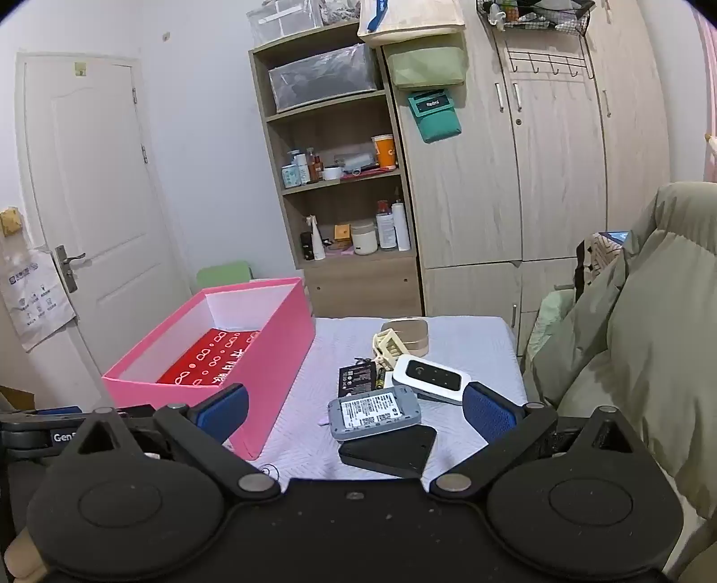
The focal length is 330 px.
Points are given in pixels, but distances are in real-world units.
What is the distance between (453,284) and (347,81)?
33.54 inches

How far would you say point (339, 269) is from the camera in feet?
4.307

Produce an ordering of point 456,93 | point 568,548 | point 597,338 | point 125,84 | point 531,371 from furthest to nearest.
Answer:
point 125,84
point 456,93
point 531,371
point 597,338
point 568,548

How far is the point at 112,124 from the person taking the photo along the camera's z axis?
119.0cm

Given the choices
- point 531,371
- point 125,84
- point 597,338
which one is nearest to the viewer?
point 597,338

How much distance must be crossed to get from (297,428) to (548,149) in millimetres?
1153

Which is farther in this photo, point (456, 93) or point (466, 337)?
point (456, 93)

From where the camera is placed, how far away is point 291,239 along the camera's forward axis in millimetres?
1330

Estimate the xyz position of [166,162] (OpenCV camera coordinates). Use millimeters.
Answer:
(-1075, -843, 1552)

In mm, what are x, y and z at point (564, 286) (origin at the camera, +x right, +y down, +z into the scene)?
(818, -92, 1120)

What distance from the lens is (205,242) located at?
1750 millimetres

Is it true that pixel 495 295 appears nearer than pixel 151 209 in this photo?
Yes

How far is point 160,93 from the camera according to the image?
53.95 inches

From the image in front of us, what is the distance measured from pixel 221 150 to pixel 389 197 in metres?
0.911

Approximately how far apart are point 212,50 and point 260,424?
72.74 inches

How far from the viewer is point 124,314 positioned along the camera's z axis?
4.422ft

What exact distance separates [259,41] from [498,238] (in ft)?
4.082

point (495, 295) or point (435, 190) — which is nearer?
point (435, 190)

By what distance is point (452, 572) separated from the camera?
3.6cm

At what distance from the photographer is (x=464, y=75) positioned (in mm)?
806

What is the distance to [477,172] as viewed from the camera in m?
1.018

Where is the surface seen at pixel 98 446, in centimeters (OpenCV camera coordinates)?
(-6.9, 3.6, 6.5)

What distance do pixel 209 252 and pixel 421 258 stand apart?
1233 millimetres
